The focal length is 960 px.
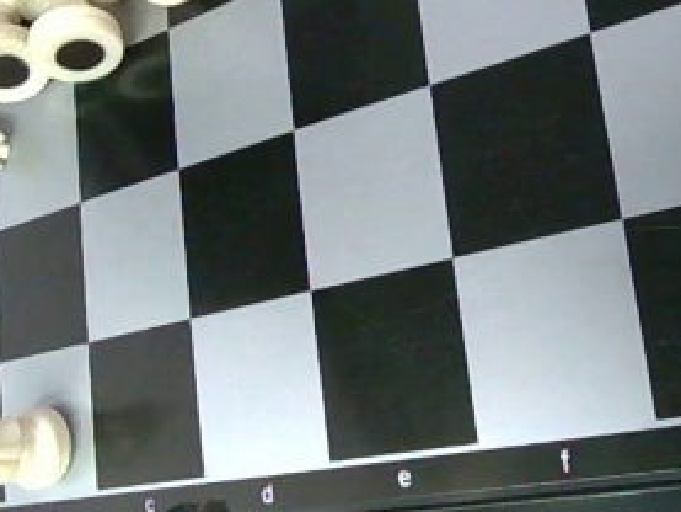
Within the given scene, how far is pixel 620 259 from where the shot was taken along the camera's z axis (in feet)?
0.484

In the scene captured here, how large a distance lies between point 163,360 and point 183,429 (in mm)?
15

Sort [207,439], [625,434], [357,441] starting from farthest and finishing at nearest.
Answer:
[207,439] > [357,441] > [625,434]

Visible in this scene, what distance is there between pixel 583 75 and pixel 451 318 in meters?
0.047

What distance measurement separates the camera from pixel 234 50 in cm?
20.2

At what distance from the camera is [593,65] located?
153mm

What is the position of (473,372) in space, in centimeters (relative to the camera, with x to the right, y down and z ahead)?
(2.3, 2.0, 16.3)

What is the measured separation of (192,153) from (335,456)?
0.071 meters

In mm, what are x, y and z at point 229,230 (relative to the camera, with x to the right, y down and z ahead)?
(-22, -5, 199)

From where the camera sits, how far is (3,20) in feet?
0.726

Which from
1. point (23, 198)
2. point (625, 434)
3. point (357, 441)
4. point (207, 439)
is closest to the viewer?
point (625, 434)

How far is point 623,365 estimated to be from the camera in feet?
0.480

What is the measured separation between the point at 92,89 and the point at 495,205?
0.110 metres

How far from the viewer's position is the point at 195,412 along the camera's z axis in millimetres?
201

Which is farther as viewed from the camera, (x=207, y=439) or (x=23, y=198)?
(x=23, y=198)

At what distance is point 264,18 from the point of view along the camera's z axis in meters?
0.198

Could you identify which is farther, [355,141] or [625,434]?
[355,141]

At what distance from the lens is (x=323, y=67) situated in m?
0.187

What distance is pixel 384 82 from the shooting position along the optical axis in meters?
0.178

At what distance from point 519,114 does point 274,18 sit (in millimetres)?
61

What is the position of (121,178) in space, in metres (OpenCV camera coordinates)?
(-0.047, -0.017, 0.220)

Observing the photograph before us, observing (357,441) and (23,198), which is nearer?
(357,441)

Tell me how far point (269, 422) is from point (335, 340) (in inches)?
0.86
